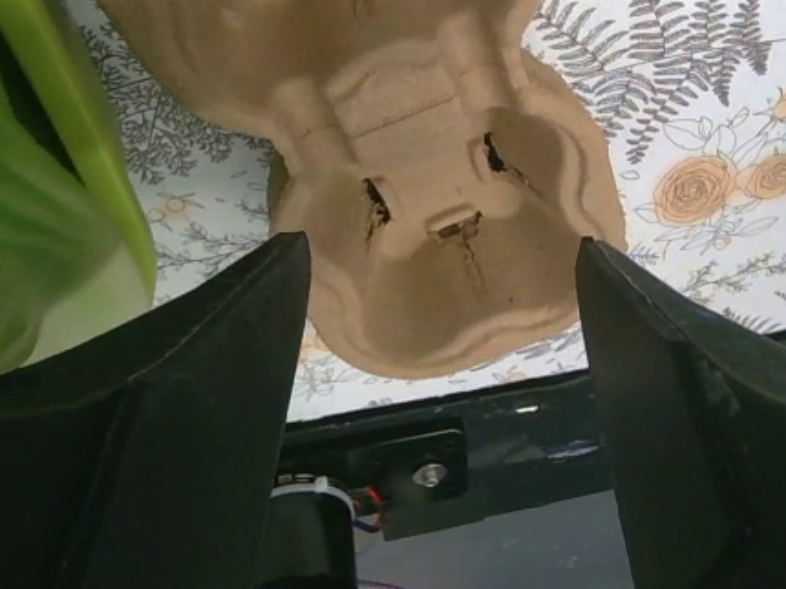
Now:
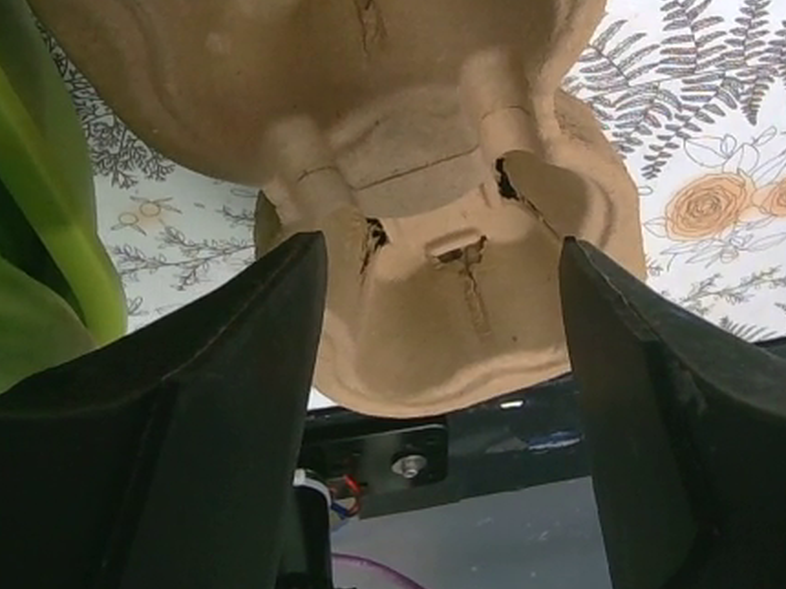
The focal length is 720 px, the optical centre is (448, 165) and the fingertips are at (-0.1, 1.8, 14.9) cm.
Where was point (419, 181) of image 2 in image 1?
[407, 128]
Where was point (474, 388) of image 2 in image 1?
[475, 348]
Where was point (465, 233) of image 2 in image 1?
[461, 208]
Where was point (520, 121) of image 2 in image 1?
[493, 77]
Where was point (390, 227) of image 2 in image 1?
[391, 203]
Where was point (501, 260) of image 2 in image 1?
[496, 233]
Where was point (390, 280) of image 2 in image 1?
[394, 258]
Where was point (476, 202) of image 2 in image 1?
[469, 177]
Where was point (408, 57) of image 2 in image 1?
[392, 21]
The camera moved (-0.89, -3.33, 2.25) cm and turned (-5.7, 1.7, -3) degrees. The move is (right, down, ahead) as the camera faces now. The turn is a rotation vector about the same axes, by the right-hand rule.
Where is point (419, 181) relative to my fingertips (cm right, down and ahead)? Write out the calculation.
Same point in image 1: (407, 128)
Lens distortion: small
With the camera's turn undone = (407, 128) rotated by (5.7, -1.7, 3) degrees = (389, 53)
Shift in y = 53 - 181 = -128 px
Pixels from centre = 53 - 165 = -112 px
Depth = (focal length * move down - pixels from centre * move ahead) / shift = (720 * (-3.33) - (-112) * 2.25) / (-128) = (-2397.6 - (-252)) / (-128) = -2145.6 / (-128) = 16.8 cm
Right of the camera = (x - centre x) * depth / focal length = (419 - 448) * 16.8 / 720 = -0.7 cm
Down from the camera = (y - centre y) * depth / focal length = (181 - 165) * 16.8 / 720 = 0.4 cm
Offset = (right, down, depth) - fingertips = (-0.7, 0.4, 16.8) - (-0.1, 1.8, 14.9) = (-0.6, -1.4, 1.9) cm
Between the fingers? no
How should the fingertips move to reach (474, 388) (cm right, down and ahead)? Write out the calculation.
Same point in image 1: (475, 348)
Lens distortion: small
With the camera's turn undone = (475, 348) rotated by (5.7, -1.7, 3) degrees = (446, 274)
Shift in y = 274 - 388 = -114 px
Pixels from centre = 274 - 165 = 109 px
Depth = (focal length * move down - pixels from centre * move ahead) / shift = (720 * (-3.33) - 109 * 2.25) / (-114) = (-2397.6 - 245.25) / (-114) = -2642.85 / (-114) = 23.2 cm
Right of the camera = (x - centre x) * depth / focal length = (474 - 448) * 23.2 / 720 = 0.8 cm
Down from the camera = (y - centre y) * depth / focal length = (388 - 165) * 23.2 / 720 = 7.2 cm
Offset = (right, down, depth) - fingertips = (0.8, 7.2, 23.2) - (-0.1, 1.8, 14.9) = (0.9, 5.4, 8.3) cm
Between the fingers? no
